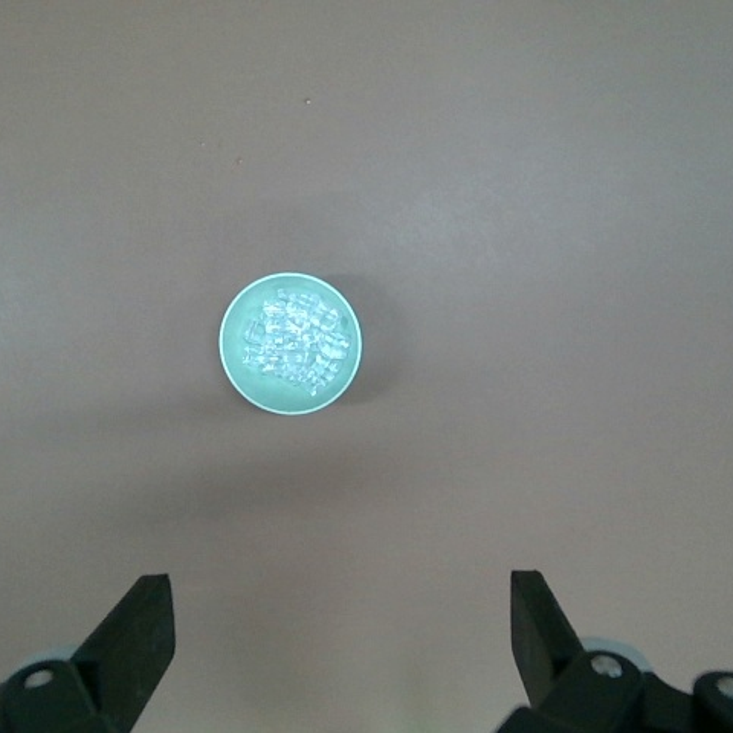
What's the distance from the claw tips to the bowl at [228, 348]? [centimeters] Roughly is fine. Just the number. 44
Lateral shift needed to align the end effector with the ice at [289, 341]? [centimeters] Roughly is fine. 8 to the left
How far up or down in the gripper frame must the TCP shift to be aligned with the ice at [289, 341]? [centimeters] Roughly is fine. 4 up
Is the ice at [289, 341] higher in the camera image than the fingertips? yes
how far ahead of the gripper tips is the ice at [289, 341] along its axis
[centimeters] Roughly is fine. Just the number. 43
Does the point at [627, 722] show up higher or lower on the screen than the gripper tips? lower
